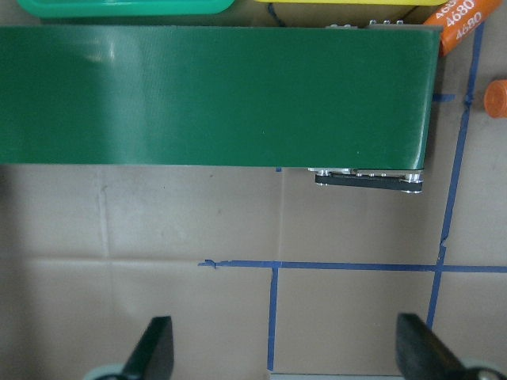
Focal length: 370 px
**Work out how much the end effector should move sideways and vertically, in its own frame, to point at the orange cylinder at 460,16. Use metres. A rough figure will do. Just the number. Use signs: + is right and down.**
[0.21, -0.23]

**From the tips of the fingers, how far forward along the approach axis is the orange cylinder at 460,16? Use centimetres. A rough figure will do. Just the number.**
26

